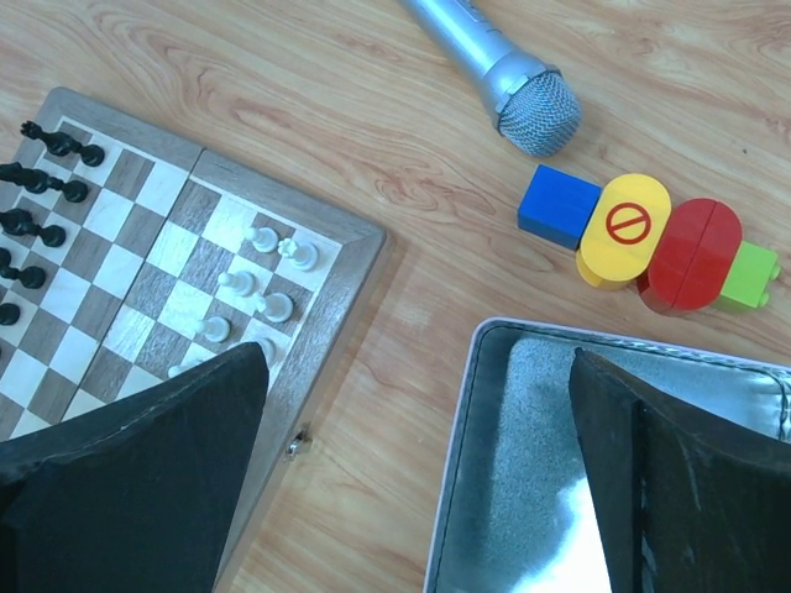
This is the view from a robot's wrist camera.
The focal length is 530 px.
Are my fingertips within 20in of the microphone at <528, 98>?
yes
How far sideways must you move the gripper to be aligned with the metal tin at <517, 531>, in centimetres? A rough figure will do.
right 5
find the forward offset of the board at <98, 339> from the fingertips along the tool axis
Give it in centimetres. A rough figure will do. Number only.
12
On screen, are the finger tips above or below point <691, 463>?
above
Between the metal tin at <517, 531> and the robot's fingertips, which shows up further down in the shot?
the metal tin at <517, 531>
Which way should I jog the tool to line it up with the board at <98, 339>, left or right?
left
